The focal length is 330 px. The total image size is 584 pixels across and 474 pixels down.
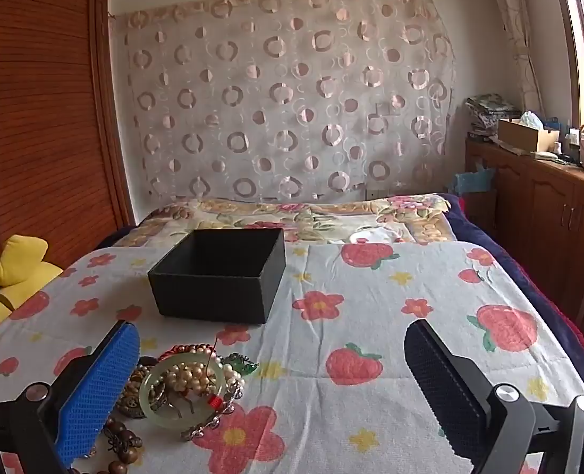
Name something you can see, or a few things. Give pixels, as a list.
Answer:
- pale green jade bangle [175, 397]
- brown wooden bead bracelet [114, 453]

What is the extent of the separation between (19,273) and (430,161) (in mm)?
2253

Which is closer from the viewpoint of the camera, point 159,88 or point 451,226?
point 451,226

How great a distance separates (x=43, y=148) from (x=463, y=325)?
1.226m

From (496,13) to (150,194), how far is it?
2947 mm

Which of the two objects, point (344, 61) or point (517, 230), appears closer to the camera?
point (517, 230)

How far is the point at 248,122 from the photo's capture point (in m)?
2.066

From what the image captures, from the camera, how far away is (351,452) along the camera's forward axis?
7.27 inches

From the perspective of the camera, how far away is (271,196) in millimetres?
2256

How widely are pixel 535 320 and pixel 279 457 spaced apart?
29.1cm

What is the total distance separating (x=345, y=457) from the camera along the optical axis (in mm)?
182

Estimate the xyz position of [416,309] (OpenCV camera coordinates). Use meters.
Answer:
(0.134, 0.077, 0.329)

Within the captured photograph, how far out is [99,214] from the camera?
1203mm

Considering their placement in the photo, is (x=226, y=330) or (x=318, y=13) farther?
(x=318, y=13)

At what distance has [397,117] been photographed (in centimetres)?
197.7

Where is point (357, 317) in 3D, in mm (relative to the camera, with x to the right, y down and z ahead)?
(68, 83, 327)

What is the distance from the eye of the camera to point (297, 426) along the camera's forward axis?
211 millimetres

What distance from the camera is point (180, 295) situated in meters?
0.326
